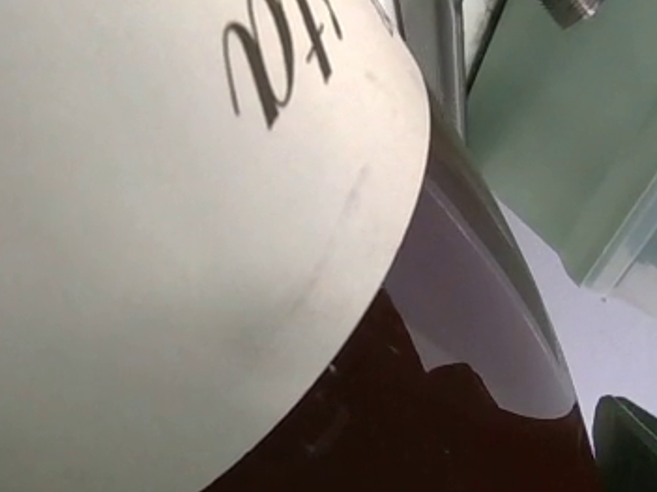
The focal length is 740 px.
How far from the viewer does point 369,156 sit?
0.073 m

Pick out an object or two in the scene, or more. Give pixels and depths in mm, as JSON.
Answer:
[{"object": "white label", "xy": [38, 144], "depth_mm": 52}]

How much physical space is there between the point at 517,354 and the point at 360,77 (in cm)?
4.1

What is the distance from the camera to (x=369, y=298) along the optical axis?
75mm

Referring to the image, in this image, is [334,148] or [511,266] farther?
[511,266]

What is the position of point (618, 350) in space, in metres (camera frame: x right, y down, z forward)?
(0.225, 0.080, 0.545)

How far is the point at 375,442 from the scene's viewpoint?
8.1cm

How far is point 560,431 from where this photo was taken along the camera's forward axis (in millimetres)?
102

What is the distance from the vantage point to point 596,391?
556mm

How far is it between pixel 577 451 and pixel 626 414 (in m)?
0.020

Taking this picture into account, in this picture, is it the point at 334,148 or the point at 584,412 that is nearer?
the point at 334,148

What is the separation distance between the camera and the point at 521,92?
35.8 cm

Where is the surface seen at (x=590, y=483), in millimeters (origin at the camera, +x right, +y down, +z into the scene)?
(43, 39, 114)

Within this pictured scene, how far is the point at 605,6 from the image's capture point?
307mm

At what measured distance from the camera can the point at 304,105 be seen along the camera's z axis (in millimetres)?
66

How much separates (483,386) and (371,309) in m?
0.022

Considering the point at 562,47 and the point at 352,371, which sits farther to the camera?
the point at 562,47

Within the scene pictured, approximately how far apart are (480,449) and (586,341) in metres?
0.502
